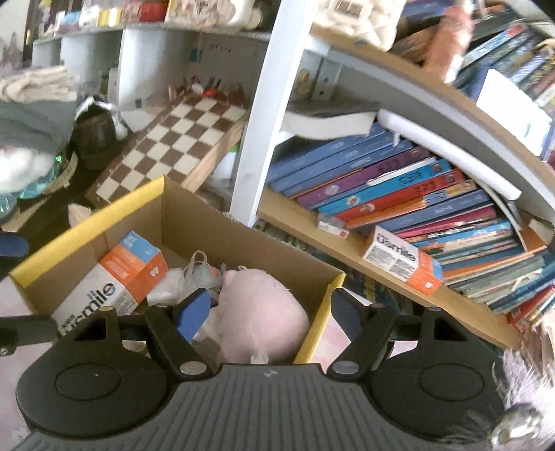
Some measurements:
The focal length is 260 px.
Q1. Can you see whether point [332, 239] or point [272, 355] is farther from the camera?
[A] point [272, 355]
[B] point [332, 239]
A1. B

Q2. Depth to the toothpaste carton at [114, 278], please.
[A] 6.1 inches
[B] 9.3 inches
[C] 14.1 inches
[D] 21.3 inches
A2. B

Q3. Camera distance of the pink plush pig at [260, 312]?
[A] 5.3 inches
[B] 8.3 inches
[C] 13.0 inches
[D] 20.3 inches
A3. B

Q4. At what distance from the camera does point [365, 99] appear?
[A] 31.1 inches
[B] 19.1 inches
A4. B

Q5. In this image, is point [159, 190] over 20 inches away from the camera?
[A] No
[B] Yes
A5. A

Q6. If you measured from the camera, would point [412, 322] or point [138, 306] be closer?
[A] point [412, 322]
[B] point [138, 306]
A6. A

